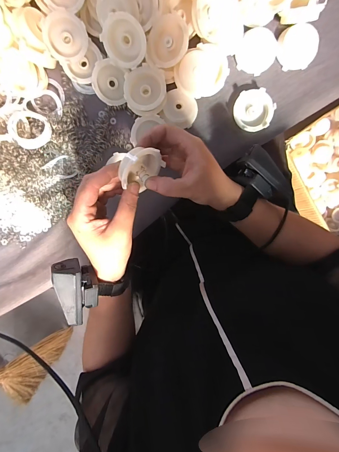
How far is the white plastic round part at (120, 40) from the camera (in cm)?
29.2
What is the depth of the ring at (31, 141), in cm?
34.0
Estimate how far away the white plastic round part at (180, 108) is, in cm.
33.2
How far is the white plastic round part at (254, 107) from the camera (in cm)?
33.4
